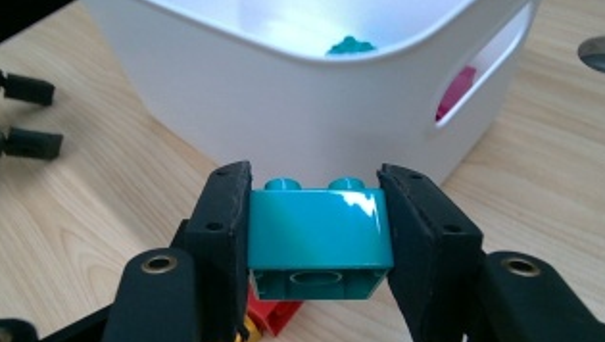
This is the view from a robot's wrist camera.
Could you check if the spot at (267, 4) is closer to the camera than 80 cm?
Yes.
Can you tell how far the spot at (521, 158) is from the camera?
28 cm.
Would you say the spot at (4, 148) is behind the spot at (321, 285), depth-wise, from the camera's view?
Yes.
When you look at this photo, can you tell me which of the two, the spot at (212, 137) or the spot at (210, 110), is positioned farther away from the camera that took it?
The spot at (212, 137).
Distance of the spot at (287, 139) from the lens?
19 cm.
